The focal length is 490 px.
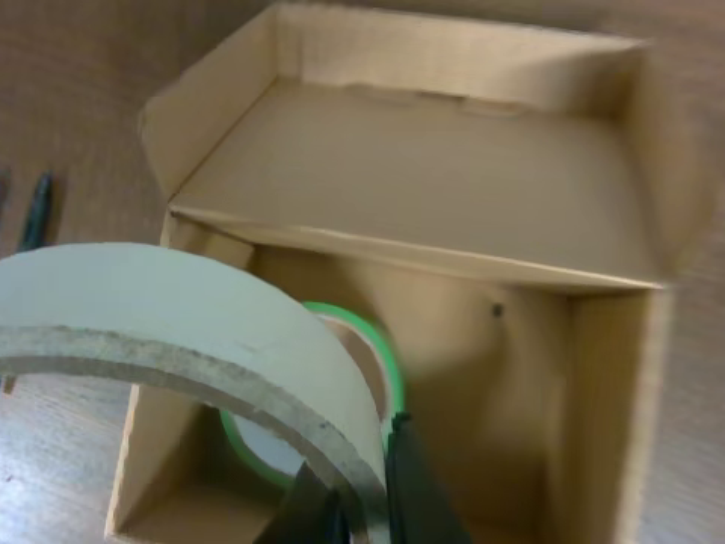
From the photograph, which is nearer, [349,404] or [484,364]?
[349,404]

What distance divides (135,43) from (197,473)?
269mm

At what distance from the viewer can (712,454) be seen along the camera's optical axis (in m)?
0.257

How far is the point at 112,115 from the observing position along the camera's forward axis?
12.43 inches

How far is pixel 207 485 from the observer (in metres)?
0.257

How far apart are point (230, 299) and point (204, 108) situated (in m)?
0.173

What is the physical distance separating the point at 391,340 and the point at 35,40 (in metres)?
0.309

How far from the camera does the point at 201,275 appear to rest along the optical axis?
0.260 feet

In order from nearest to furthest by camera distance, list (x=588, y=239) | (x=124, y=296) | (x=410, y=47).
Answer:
(x=124, y=296), (x=588, y=239), (x=410, y=47)

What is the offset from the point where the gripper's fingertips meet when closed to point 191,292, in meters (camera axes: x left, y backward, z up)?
(0.027, 0.021, 0.031)

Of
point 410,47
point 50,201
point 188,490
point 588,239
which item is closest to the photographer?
point 588,239

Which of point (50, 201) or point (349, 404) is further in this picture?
point (50, 201)

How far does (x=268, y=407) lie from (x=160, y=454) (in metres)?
0.186

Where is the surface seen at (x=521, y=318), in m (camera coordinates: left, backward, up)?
(-0.089, -0.273, -0.026)

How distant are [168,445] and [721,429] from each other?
284 millimetres

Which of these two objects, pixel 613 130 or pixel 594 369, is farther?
pixel 613 130

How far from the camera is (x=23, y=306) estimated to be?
0.213 feet

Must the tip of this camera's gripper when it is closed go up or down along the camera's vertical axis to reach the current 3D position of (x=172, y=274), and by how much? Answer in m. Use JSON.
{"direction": "up", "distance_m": 0.034}

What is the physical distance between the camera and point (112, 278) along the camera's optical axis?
7.3 centimetres

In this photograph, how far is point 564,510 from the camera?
22.5cm

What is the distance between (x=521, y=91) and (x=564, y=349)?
148 millimetres

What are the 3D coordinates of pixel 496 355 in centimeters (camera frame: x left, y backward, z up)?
(-7.5, -27.4, -4.7)

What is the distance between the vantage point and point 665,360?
263 mm

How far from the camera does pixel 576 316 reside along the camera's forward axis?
266 mm

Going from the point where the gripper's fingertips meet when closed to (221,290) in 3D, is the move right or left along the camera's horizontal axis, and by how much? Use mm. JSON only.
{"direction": "left", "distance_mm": 23}

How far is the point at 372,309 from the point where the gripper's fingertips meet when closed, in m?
0.191

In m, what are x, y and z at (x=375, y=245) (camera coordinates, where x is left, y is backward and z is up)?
(-0.005, -0.191, 0.010)
